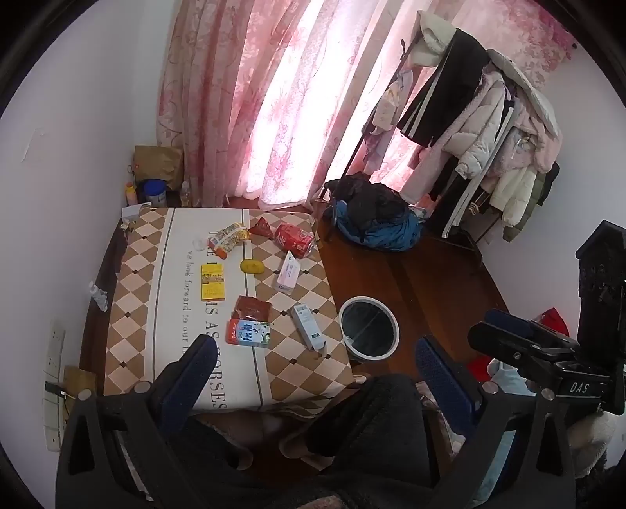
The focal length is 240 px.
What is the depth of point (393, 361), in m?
1.057
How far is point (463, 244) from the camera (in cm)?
189.3
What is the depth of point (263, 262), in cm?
61.7
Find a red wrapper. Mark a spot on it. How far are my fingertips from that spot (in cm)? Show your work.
Where the fingertips would meet: pixel (314, 327), depth ≈ 13.1 cm
Red wrapper: pixel (292, 239), depth ≈ 65.1 cm
Ahead = object depth - fingertip depth = 65.1 - 13.1 = 52.0 cm
Right of the fingertips ≈ -6.1 cm
Down from the fingertips ≈ -10.5 cm
Distance = √(ahead² + right² + down²) = √(52.0² + (-6.1)² + (-10.5)²) = 53.4 cm
